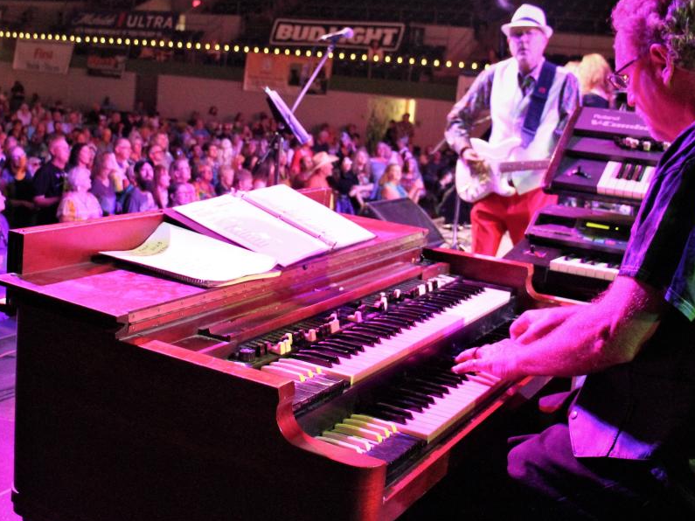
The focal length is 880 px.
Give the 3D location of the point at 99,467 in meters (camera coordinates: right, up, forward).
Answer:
(-0.63, -0.53, 2.19)

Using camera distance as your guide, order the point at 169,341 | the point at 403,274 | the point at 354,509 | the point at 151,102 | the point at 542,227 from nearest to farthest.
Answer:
the point at 354,509 < the point at 169,341 < the point at 403,274 < the point at 542,227 < the point at 151,102

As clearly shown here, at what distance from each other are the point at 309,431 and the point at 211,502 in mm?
288

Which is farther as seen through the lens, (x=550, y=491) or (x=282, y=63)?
(x=282, y=63)

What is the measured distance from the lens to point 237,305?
2434 mm

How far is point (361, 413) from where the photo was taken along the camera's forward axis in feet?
7.70

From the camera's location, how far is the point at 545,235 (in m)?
4.46

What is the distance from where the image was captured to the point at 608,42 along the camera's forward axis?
17.9 m

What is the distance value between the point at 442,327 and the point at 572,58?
1621cm

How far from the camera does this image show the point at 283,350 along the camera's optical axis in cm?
229

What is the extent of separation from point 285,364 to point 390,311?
683mm

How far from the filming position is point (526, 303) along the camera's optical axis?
339cm

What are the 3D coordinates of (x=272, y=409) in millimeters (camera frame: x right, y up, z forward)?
(-161, -319, 1871)

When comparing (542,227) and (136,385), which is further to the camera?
(542,227)

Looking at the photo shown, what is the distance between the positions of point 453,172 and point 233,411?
13324 mm

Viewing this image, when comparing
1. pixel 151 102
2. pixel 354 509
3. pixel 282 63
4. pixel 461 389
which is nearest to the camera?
pixel 354 509

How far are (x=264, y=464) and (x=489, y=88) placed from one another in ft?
13.5

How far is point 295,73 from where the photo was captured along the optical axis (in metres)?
21.8

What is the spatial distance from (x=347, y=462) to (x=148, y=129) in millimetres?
14094

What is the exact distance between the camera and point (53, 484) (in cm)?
227

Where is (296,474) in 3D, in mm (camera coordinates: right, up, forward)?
(-109, -458, 1875)

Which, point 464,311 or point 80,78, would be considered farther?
point 80,78

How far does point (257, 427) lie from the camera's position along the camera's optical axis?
6.24ft
